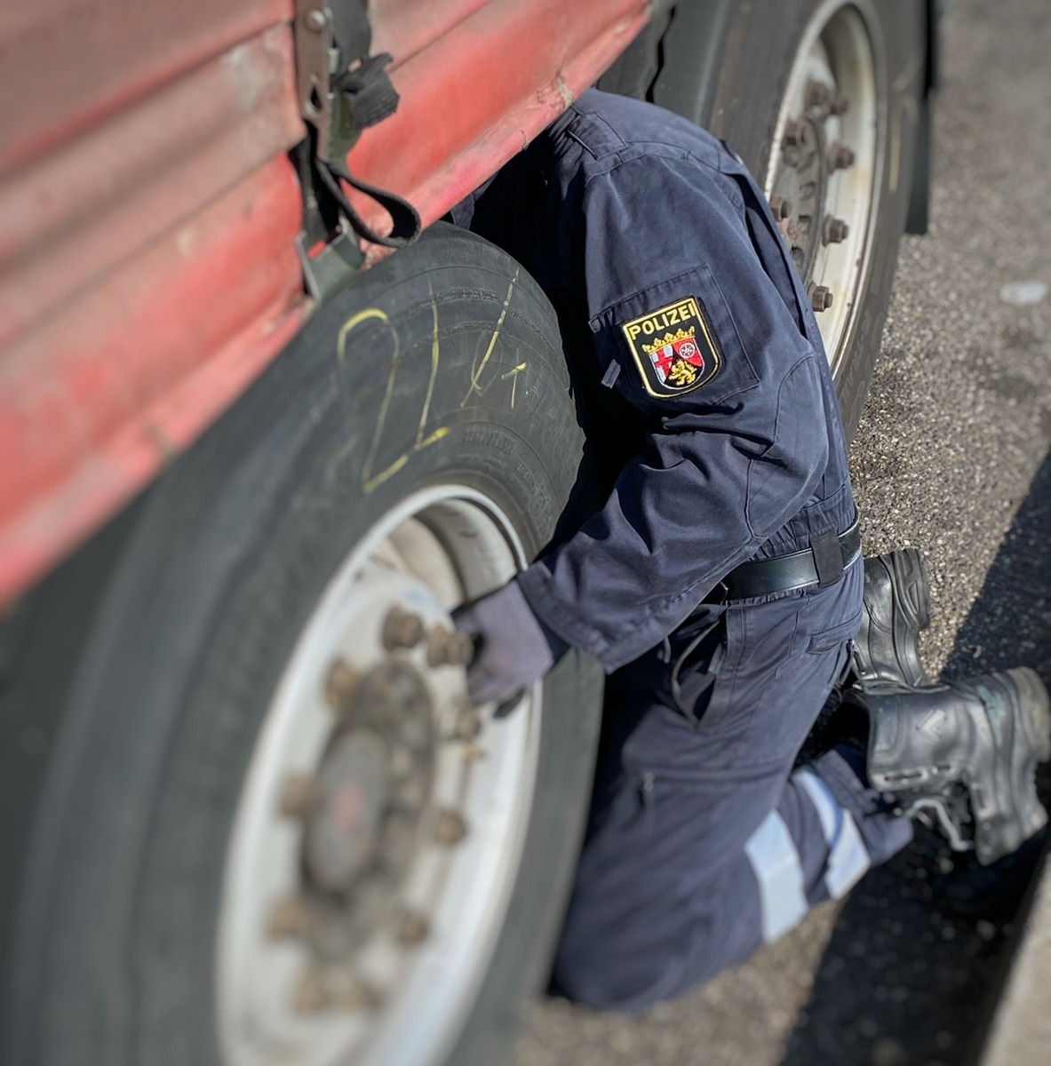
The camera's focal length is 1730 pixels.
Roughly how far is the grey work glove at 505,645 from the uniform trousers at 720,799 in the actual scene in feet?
1.1
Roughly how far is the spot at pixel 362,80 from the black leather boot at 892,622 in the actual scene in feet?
3.0
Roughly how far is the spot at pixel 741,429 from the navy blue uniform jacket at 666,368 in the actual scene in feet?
0.3
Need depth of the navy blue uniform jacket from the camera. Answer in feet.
5.3
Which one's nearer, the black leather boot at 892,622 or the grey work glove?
grey work glove
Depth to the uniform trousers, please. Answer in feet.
5.7
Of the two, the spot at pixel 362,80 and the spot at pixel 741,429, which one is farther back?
spot at pixel 741,429
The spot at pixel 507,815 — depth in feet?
5.1
